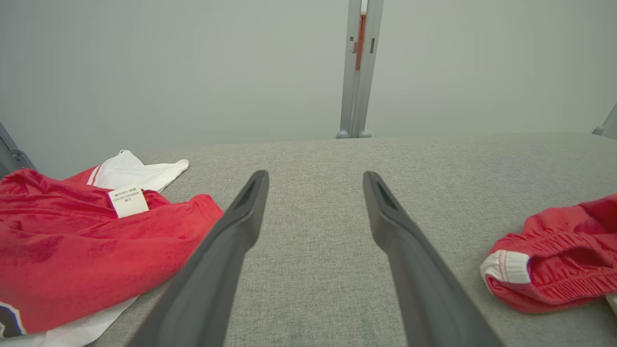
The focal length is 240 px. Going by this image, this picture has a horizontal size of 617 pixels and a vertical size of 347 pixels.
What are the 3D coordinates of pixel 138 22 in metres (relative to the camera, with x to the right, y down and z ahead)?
(-0.398, -0.332, 0.530)

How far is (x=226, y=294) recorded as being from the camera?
0.065 m

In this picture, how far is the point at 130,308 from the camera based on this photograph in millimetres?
175

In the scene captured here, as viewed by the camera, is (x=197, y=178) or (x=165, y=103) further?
(x=165, y=103)

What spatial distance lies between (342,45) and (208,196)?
0.516 metres

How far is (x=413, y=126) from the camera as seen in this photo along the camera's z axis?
0.728 meters

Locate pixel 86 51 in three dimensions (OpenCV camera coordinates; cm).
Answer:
(-54.8, -27.8, 55.0)

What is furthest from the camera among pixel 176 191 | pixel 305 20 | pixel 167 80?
pixel 167 80

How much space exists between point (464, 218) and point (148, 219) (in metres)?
0.317

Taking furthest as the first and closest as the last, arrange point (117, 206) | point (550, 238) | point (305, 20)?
point (305, 20) → point (117, 206) → point (550, 238)

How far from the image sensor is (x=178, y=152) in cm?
38.1

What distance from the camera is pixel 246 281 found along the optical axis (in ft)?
0.630

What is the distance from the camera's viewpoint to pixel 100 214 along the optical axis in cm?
20.7

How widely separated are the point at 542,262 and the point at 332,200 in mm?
179

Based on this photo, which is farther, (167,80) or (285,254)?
(167,80)

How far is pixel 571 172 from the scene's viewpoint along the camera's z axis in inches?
12.73

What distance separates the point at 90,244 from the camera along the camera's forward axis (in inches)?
7.05

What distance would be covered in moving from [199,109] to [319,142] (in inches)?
16.72

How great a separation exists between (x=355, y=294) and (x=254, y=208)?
144 millimetres

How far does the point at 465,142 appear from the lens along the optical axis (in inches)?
16.09

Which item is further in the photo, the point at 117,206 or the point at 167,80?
the point at 167,80

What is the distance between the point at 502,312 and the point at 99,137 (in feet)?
3.060

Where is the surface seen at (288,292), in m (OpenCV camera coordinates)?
(-0.016, 0.101, 0.185)
